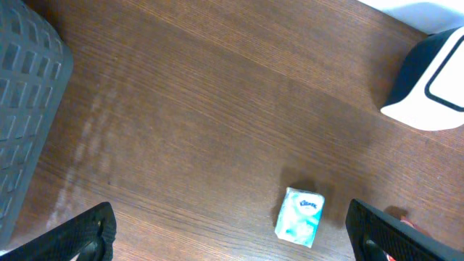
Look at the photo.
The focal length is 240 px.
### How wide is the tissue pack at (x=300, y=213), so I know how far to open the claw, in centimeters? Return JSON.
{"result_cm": 5.6}

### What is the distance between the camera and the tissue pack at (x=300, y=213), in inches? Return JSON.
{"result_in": 13.0}

